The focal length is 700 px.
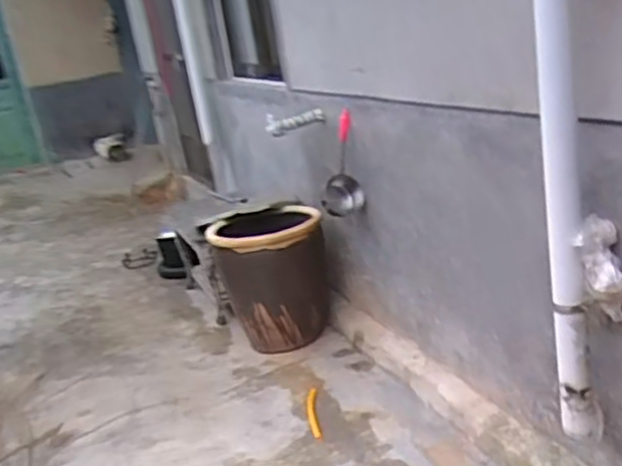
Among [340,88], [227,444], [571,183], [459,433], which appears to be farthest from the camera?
[340,88]

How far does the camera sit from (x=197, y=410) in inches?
103.62

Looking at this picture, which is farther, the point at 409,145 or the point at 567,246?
the point at 409,145

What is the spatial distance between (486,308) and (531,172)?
1.505 ft

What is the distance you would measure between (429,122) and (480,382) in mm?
865

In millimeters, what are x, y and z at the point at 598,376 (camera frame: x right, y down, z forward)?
(686, 342, 1610)

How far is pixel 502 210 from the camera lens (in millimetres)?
1872

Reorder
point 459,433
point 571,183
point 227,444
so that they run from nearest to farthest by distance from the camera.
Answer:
point 571,183 < point 459,433 < point 227,444

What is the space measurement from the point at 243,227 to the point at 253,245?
9.6cm

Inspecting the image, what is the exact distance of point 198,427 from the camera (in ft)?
8.263

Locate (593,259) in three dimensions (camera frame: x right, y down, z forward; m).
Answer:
(0.616, 0.058, 1.474)

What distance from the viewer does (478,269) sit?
1987 millimetres

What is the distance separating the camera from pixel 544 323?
74.37 inches

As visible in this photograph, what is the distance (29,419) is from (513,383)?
180.4cm

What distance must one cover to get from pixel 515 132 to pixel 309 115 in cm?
123.7

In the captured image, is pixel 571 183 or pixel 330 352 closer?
pixel 571 183

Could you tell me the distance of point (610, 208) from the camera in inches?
58.20

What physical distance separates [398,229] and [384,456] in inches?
29.93

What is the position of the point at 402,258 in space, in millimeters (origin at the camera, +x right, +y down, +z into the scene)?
(330, 92, 2470)

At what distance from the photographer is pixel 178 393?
9.097ft

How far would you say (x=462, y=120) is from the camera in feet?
6.278

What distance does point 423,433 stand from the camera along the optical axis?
2.241 meters

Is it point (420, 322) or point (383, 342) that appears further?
point (383, 342)
